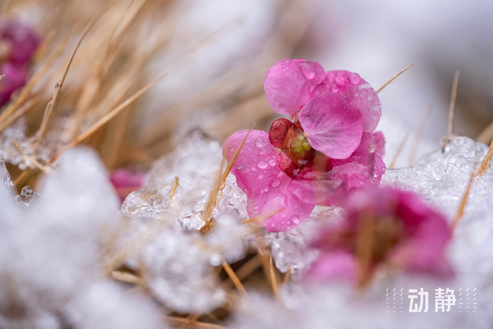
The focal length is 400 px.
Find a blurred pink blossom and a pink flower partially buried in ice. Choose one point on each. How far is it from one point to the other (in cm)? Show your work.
Blurred pink blossom: at (382, 237), depth ≈ 4.4 cm
Pink flower partially buried in ice: at (308, 144), depth ≈ 5.6 cm
Offset across the image ≈ 1.3 cm
Depth offset = 5.6 − 4.4 = 1.2 cm
Straight-line distance = √(offset across the image² + depth offset²) = √(1.3² + 1.2²) = 1.8 cm
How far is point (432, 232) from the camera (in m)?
0.043
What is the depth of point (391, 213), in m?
0.045
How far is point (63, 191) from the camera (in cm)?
6.5
